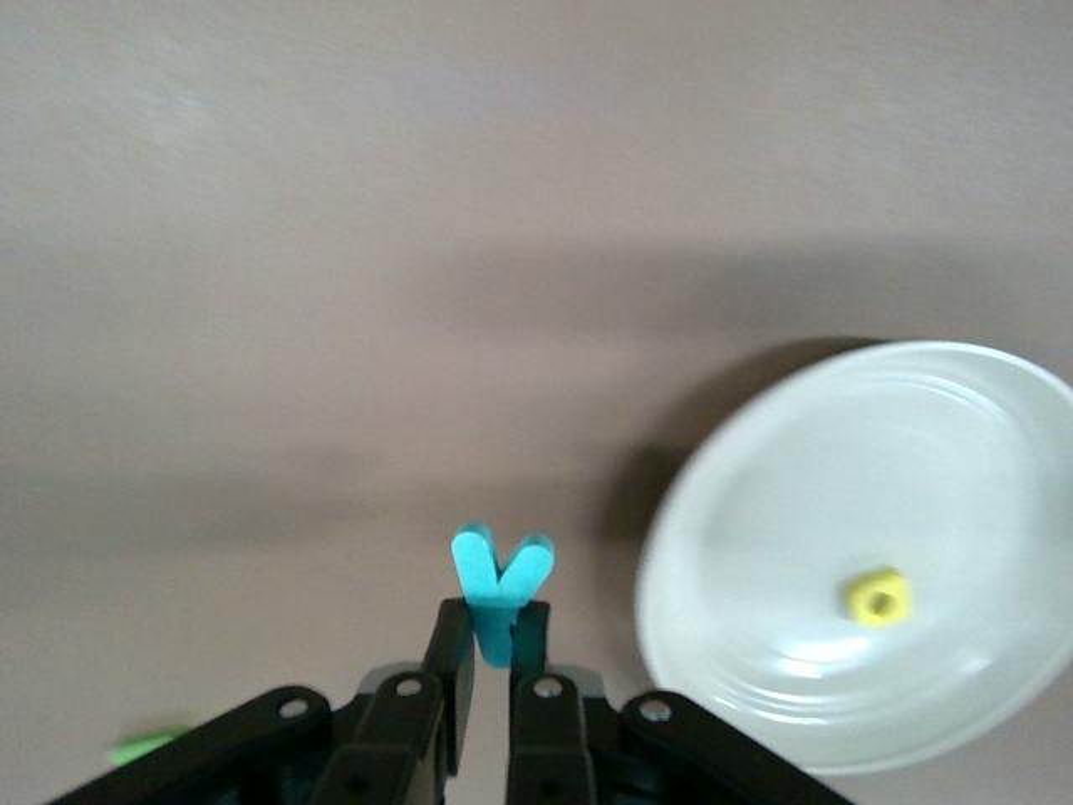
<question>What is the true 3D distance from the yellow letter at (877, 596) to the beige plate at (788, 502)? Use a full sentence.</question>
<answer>The yellow letter at (877, 596) and the beige plate at (788, 502) sit about 6.5 cm from each other.</answer>
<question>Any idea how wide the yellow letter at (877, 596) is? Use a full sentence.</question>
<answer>Width-wise, the yellow letter at (877, 596) comes in at 2.8 cm.</answer>
